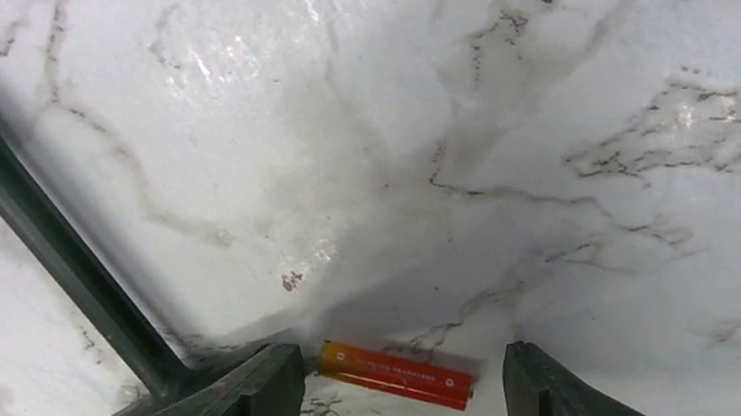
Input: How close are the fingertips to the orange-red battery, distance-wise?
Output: 0.014 m
